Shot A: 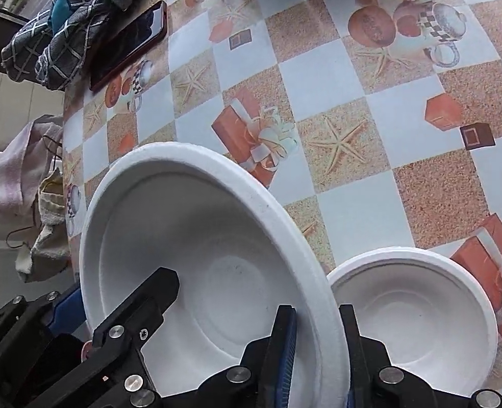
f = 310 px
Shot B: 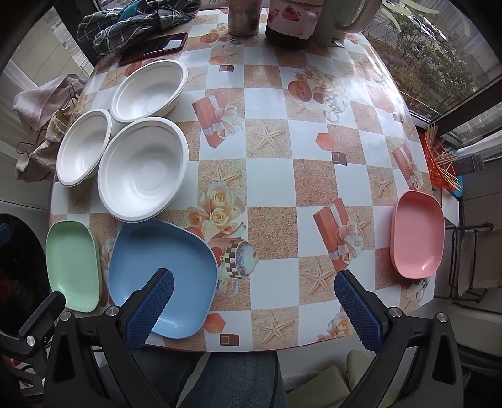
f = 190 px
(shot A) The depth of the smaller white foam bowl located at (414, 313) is 19.3cm.
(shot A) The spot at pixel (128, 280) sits 14.7cm from the camera.
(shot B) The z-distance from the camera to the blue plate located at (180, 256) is 23.6cm.
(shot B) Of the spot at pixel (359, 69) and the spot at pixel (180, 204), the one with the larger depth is the spot at pixel (359, 69).
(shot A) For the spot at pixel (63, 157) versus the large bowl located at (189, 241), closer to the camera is the large bowl located at (189, 241).
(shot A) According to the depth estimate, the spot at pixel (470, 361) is 14.3cm from the camera.
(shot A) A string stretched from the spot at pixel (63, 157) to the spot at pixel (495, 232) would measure 56.4cm.
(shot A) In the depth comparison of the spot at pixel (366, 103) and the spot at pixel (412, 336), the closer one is the spot at pixel (412, 336).
